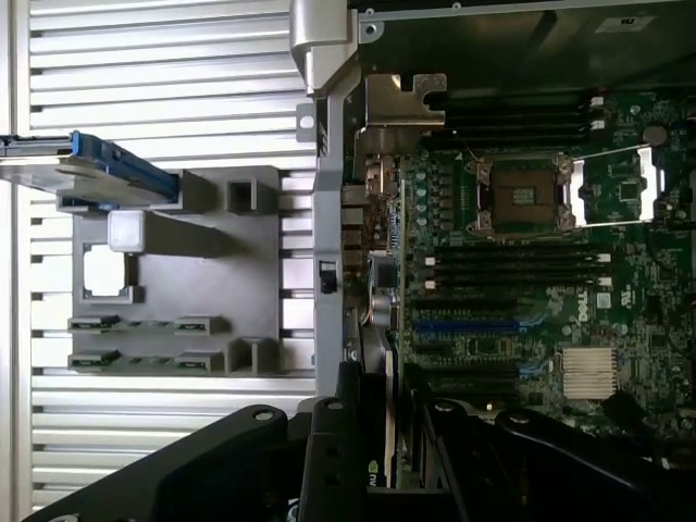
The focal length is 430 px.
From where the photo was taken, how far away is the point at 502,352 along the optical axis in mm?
383

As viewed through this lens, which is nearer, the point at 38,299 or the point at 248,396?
the point at 248,396

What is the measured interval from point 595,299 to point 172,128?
0.441 m

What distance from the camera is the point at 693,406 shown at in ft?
1.202

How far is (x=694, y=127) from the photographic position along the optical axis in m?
0.367

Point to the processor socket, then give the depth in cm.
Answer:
(523, 195), 38.1 cm

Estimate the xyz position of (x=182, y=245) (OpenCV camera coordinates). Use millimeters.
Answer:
(-140, -17, 361)

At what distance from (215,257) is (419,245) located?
20.1cm

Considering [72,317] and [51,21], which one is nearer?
[72,317]

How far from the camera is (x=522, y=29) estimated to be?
0.270 m

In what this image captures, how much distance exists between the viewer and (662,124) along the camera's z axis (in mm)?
369

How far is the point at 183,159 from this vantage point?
44.0 centimetres

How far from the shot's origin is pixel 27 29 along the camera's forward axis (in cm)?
45.3

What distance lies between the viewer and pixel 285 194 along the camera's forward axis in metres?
0.428

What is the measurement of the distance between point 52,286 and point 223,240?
0.647 ft

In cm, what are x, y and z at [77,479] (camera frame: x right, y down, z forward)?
(-28.4, 22.4, 44.5)

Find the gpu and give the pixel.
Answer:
(375,436)

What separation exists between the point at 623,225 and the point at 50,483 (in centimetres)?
62.3
